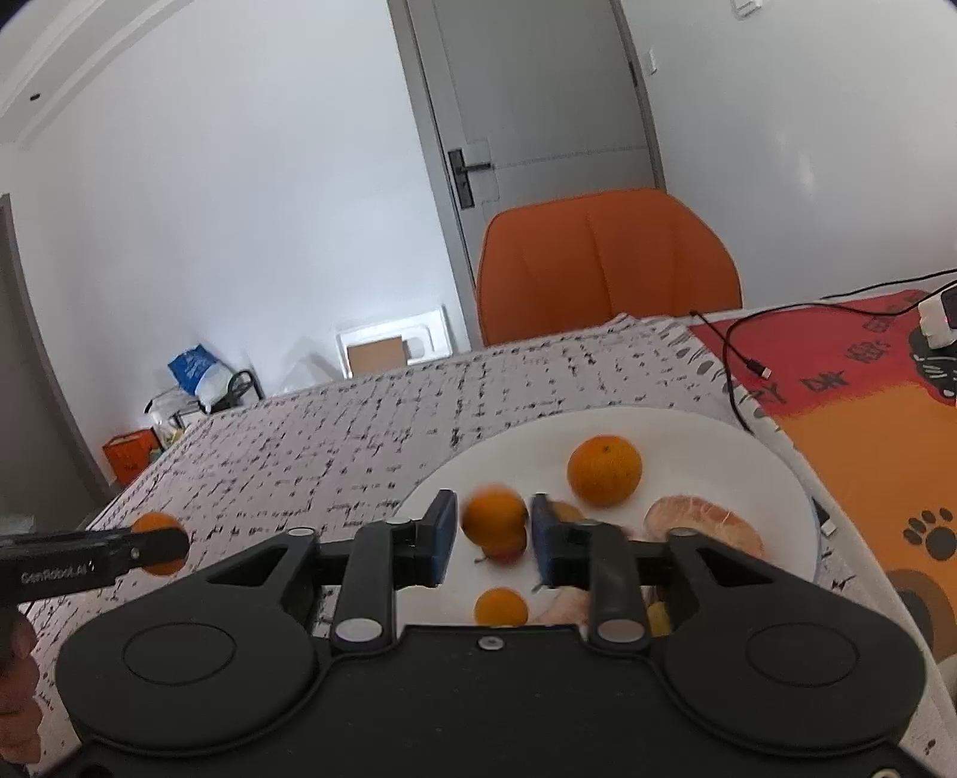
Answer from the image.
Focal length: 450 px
breadth of the small orange at (606, 463):
1.6in.
the white plate at (692, 455) to the small orange at (606, 463) dist:
2.1in.
